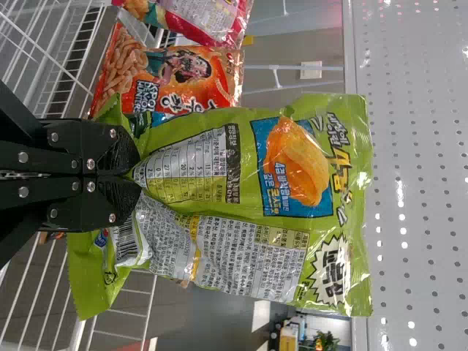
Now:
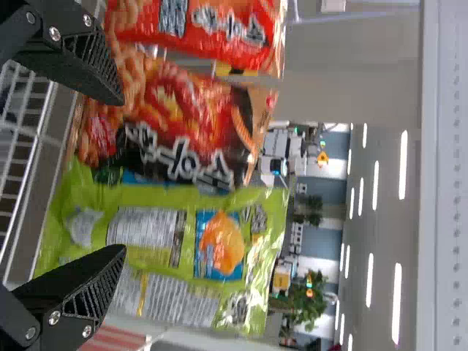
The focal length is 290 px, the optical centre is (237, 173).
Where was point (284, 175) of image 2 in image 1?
hidden
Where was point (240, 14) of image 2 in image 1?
[200, 97]
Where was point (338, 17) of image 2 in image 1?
[316, 82]
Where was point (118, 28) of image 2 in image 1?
[100, 113]
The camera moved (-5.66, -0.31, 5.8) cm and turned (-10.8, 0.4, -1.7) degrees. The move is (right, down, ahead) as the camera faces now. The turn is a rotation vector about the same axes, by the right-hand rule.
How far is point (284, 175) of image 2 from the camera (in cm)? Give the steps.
Same point in image 1: hidden, so can't triangulate
Depth: about 437.6 cm
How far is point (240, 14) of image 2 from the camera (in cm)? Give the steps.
Same point in image 1: (200, 97)
Lens distortion: small
With the camera's turn undone = (200, 97) rotated by (10.8, -0.4, 1.7) degrees = (198, 33)
Parallax in x = 198 - 240 = -42 px
Pixels from centre = 198 - 237 = -39 px
Depth = (focal length * move right - pixels from centre * move ahead) / parallax = (290 * (-5.66) - (-39) * 5.8) / (-42) = (-1641.4 - (-226.2)) / (-42) = -1415.2 / (-42) = 33.7 cm
